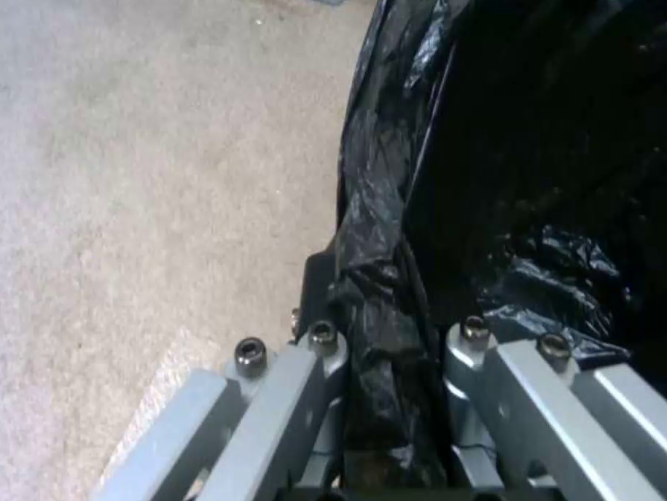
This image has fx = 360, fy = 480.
Does the spot at pixel 28,453 appear closer to the camera than the spot at pixel 78,216 in this picture?
A: Yes
B: No
A
Order the spot at pixel 49,207 and the spot at pixel 28,449 by distance to the camera: which is closest?
A: the spot at pixel 49,207
B: the spot at pixel 28,449
B
Length of the straight line joining the spot at pixel 4,156 and the spot at pixel 28,453?
A: 9.0 in
B: 5.3 in
C: 25.2 in
D: 15.0 in
A
Find the distance between the spot at pixel 4,156 and the camera.
A: 57.8 in
B: 28.6 in
C: 116.8 in
D: 14.1 in
D
Estimate the distance from the camera to the spot at pixel 119,230.
A: 23.8 in
B: 13.2 in
B
